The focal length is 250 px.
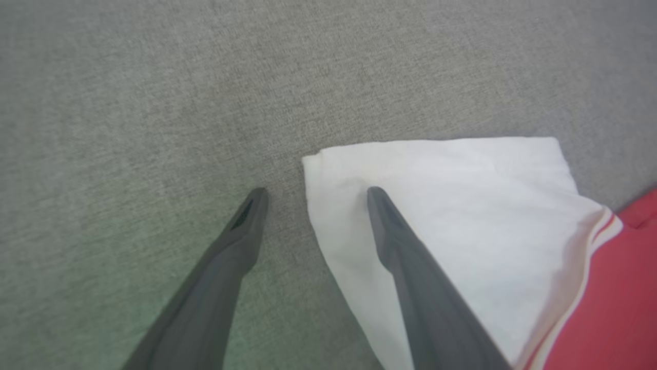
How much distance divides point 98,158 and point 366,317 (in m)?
0.127

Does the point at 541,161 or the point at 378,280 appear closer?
the point at 378,280

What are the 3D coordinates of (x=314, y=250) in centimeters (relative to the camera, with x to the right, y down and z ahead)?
(-0.5, 3.2, 10.8)

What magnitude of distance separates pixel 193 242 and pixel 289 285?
42mm

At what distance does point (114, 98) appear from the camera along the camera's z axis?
0.335 ft

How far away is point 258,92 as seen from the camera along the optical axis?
0.377 ft

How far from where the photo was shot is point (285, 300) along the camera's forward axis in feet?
0.335

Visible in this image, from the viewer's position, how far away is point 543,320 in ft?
0.386

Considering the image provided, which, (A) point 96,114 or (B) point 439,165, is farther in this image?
(B) point 439,165

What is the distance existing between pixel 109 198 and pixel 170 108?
0.043 m

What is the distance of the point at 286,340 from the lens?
100 mm

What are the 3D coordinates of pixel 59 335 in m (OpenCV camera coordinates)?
(-0.097, 0.058, 0.084)

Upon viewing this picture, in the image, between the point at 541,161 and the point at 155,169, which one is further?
the point at 541,161

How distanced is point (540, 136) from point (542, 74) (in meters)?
0.045

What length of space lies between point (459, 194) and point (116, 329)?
156 mm

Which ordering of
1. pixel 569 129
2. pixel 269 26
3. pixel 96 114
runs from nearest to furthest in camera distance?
pixel 96 114, pixel 269 26, pixel 569 129

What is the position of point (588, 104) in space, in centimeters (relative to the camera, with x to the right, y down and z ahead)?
(17.8, -4.9, 16.3)

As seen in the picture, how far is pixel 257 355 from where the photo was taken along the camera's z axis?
0.319 ft

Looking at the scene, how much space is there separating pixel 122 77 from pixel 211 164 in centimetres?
5.4

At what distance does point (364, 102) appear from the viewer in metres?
0.125

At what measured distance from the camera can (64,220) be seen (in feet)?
0.297

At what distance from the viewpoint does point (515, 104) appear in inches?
5.76

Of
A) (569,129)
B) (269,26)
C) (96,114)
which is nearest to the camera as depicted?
(96,114)
